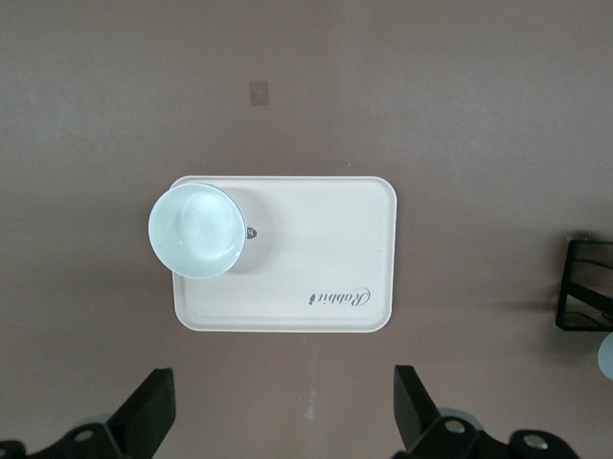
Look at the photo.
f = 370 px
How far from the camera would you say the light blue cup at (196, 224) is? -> 49.7cm
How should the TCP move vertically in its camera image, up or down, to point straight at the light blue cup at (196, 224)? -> Up
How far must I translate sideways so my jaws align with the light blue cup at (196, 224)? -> Left: 14.1cm
